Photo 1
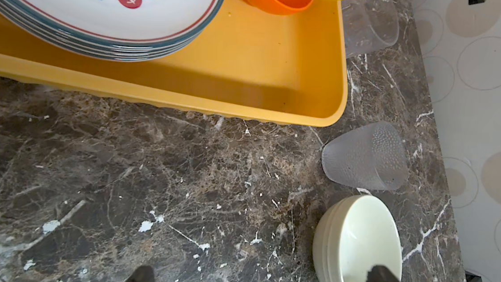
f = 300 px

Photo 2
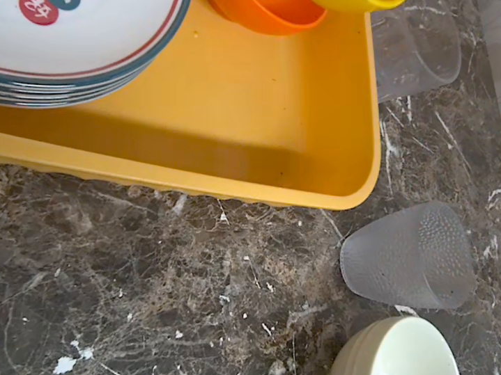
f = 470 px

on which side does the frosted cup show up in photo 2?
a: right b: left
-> a
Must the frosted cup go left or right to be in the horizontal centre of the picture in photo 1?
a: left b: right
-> a
